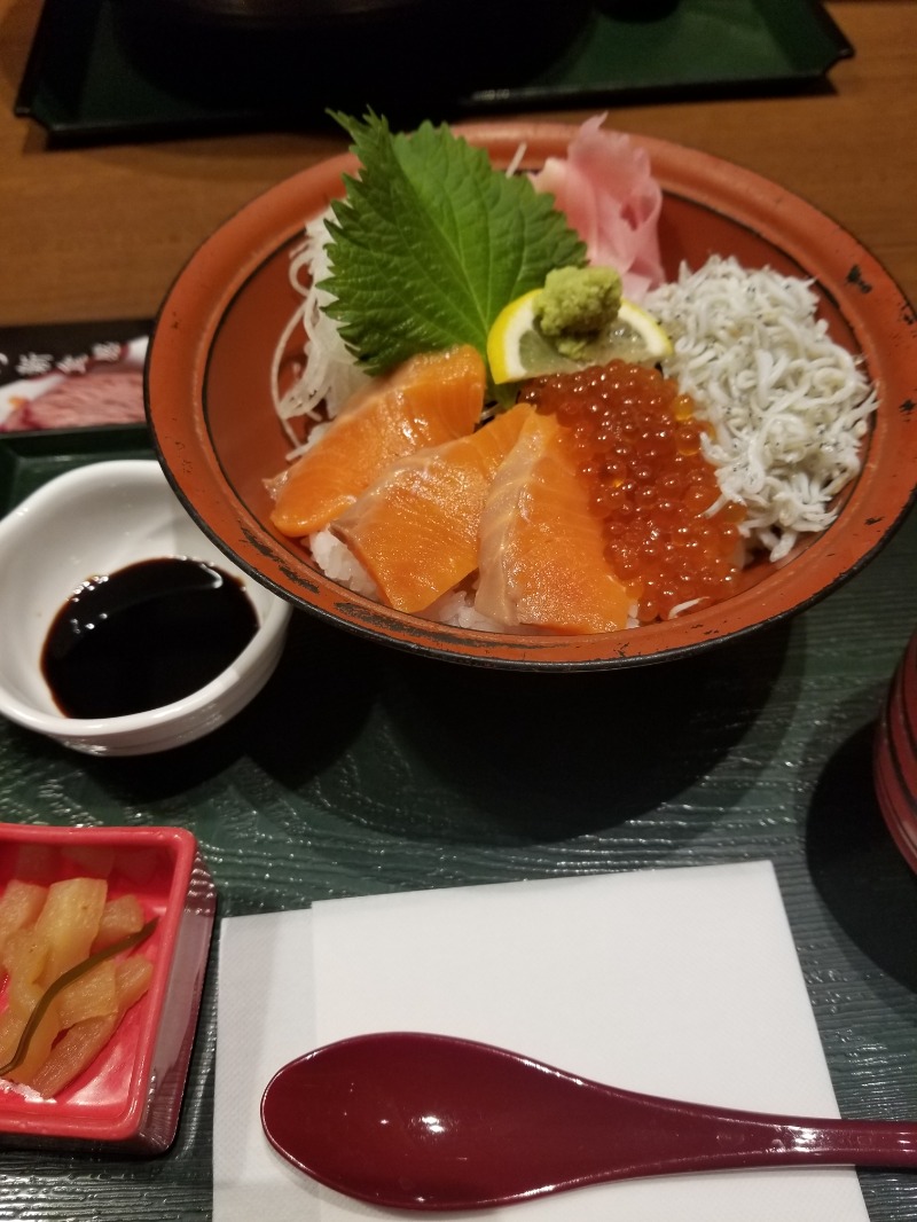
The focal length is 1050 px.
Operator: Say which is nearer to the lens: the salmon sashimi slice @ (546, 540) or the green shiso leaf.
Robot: The salmon sashimi slice.
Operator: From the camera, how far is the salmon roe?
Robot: 264 mm.
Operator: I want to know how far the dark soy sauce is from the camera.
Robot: 287 mm.
